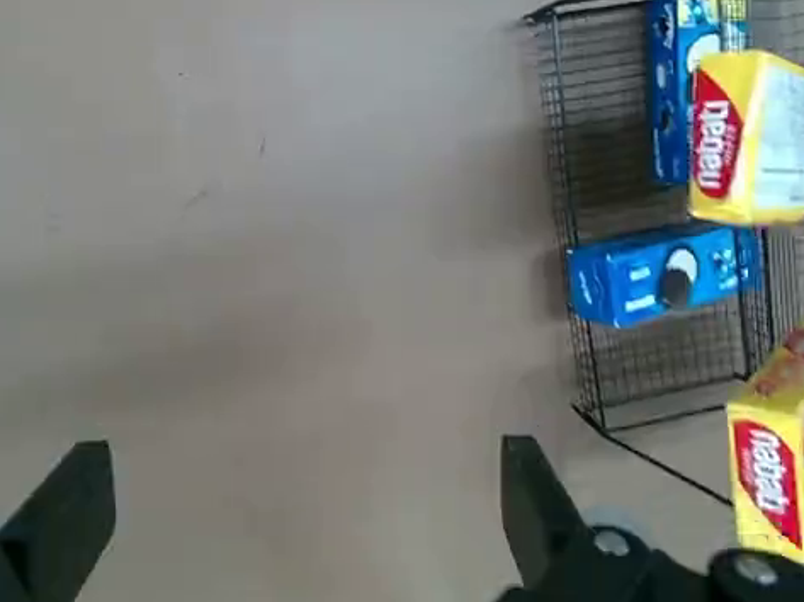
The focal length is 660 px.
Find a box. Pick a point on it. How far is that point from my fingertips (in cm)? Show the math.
Where the fingertips would meet: at (313, 443), depth ≈ 15.6 cm
Box: at (772, 119), depth ≈ 36.8 cm
Forward = object depth − fingertip depth = 36.8 − 15.6 = 21.2 cm
Right of the fingertips ≈ 24.7 cm
Down from the fingertips ≈ -10.7 cm
Distance = √(forward² + right² + down²) = √(21.2² + 24.7² + (-10.7)²) = 34.3 cm
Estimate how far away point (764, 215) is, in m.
0.380
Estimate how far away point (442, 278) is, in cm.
64.1
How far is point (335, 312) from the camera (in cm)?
63.6
